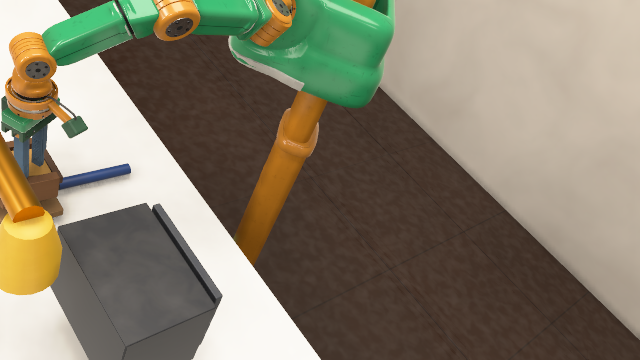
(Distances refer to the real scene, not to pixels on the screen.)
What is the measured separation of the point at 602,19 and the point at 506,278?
3.933 ft

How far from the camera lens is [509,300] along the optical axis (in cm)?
253.7

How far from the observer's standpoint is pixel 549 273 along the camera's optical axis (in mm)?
2781

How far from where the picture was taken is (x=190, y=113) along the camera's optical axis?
8.628 ft

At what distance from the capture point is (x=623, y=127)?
8.277 ft

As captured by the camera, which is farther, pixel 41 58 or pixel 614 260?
pixel 614 260

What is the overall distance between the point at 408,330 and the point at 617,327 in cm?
114.9

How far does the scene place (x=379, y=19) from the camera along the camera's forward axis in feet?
3.616

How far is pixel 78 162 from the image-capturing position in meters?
1.143

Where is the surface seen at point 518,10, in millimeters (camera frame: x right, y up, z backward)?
(936, 800, -2743)

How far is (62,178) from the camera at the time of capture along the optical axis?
99.6 centimetres

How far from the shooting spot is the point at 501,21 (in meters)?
2.816

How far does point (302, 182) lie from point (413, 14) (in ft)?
4.055

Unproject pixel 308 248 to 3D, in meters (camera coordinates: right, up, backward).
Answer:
(-0.046, -0.272, -2.310)

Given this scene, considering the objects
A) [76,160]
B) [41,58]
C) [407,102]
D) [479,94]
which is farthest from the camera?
[407,102]

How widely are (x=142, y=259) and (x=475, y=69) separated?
98.90 inches

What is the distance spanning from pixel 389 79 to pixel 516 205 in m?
1.022

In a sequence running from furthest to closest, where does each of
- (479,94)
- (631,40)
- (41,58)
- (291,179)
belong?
(479,94), (631,40), (291,179), (41,58)

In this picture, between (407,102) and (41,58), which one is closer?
(41,58)

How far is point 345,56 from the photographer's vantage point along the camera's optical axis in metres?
1.131

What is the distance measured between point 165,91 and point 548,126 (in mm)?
1806

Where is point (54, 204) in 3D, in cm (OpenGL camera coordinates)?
(-46.7, -4.3, -102.3)

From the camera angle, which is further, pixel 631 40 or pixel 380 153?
pixel 380 153
